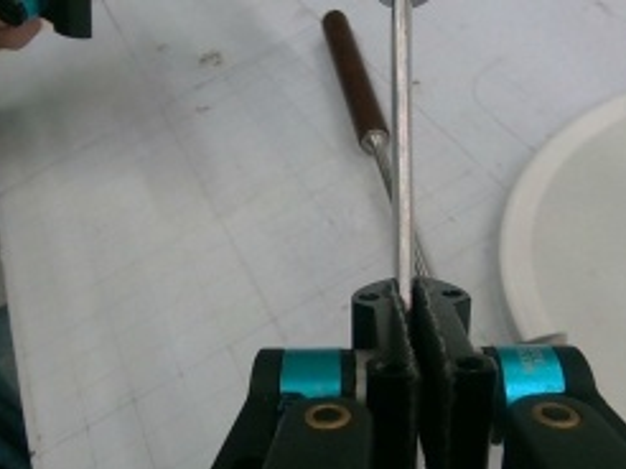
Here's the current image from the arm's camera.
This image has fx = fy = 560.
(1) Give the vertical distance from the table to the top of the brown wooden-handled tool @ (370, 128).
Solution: 1.6 centimeters
